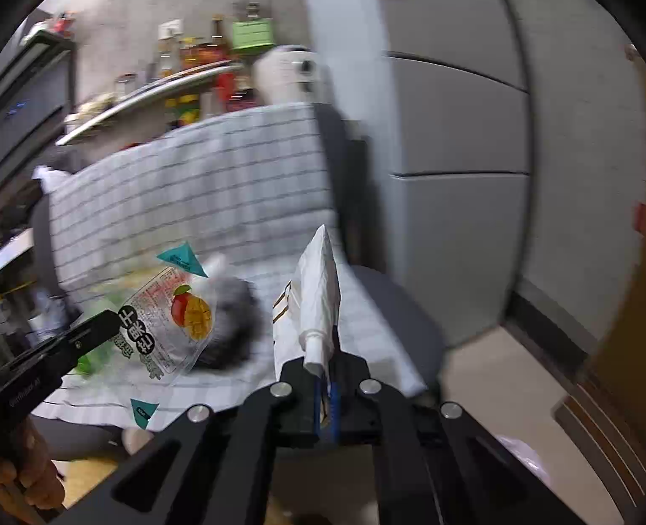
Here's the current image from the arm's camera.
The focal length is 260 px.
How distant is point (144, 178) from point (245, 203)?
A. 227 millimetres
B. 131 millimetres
A. 227 millimetres
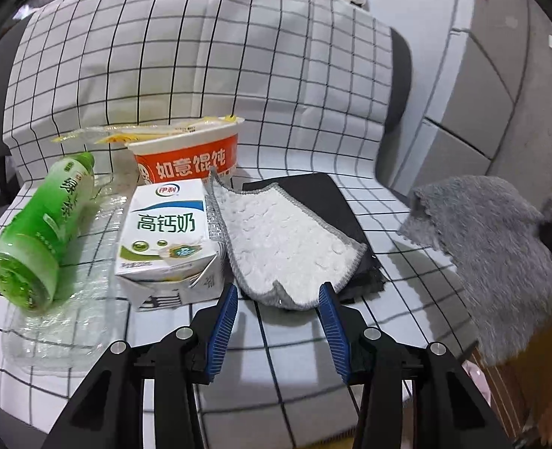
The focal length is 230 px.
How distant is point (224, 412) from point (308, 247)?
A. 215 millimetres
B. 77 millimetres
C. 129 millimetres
C. 129 millimetres
